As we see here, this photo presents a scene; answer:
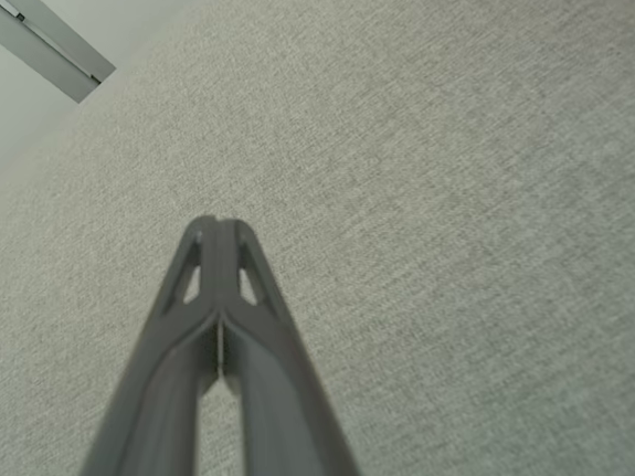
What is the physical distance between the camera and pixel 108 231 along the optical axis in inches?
10.10

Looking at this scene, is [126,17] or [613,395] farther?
[126,17]

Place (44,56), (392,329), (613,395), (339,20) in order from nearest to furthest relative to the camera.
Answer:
(613,395), (392,329), (339,20), (44,56)

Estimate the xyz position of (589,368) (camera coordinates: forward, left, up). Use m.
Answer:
(0.135, -0.058, -0.028)

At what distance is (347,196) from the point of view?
0.189 meters

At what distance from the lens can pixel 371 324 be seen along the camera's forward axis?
6.46 inches

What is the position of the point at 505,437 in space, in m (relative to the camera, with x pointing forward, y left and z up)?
(0.138, -0.041, -0.045)

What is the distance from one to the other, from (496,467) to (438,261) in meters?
0.052

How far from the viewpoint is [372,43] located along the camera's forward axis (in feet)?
0.723

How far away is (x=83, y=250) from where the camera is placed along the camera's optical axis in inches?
10.29

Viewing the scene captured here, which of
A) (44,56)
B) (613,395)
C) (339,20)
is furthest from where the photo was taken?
(44,56)

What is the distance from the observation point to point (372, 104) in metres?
0.204

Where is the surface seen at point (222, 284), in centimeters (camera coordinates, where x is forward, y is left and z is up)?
(8.3, 1.4, -0.7)

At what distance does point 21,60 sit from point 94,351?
56.9 cm

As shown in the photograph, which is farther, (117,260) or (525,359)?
(117,260)

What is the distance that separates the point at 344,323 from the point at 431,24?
0.117 meters

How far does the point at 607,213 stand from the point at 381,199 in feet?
0.197

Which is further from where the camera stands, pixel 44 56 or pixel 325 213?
pixel 44 56

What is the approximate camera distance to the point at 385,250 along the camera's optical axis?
172 mm

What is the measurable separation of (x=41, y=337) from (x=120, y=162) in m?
0.101

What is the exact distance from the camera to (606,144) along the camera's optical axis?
15.5 cm

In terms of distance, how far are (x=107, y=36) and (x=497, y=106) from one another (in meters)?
0.614

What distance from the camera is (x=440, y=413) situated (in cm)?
14.6
